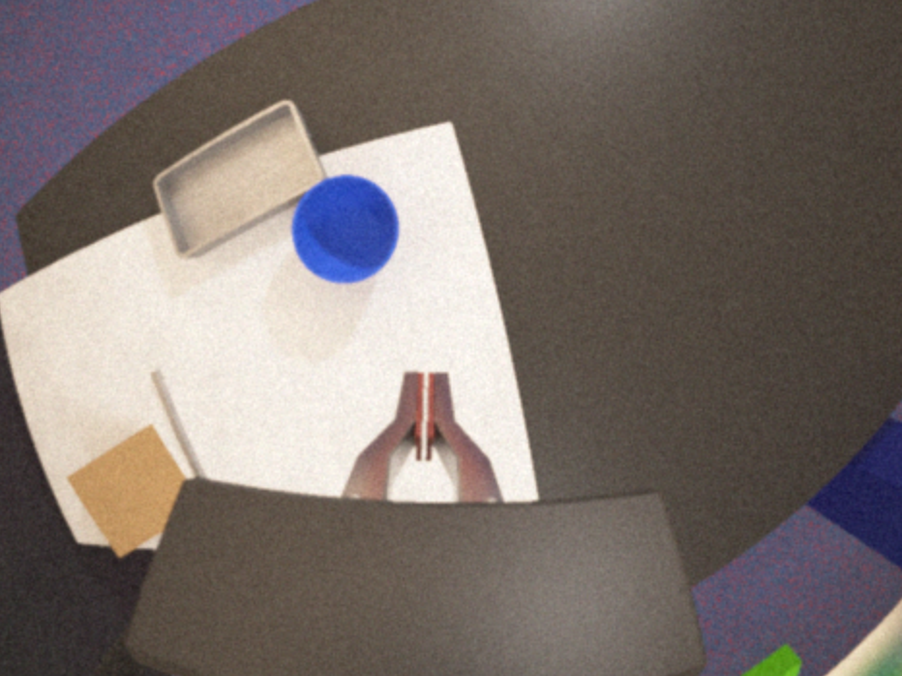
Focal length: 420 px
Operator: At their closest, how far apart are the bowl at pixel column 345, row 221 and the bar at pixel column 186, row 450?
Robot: Approx. 21.2cm
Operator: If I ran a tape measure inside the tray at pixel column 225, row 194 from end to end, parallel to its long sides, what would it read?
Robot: Approx. 15.3cm
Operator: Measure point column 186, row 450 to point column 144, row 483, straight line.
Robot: Approx. 7.6cm
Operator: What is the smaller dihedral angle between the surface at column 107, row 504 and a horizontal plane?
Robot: Approx. 29 deg
